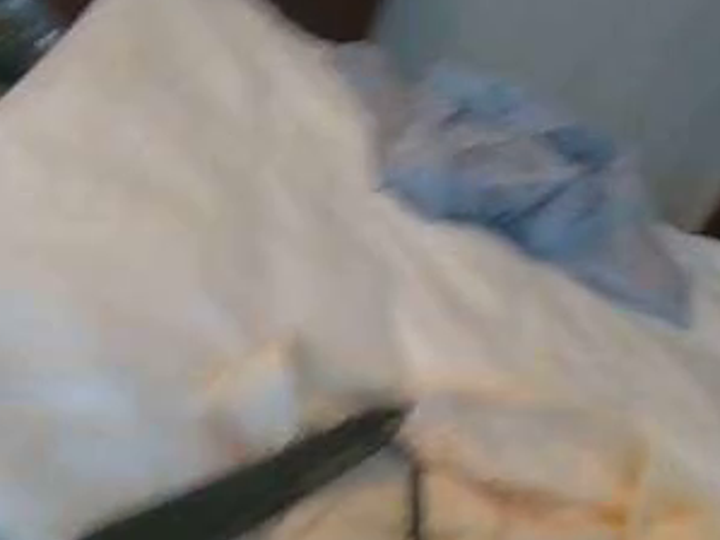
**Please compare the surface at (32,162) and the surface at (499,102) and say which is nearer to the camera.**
the surface at (32,162)

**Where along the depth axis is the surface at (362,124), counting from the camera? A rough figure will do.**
114 cm

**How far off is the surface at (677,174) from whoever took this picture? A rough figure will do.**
368 cm

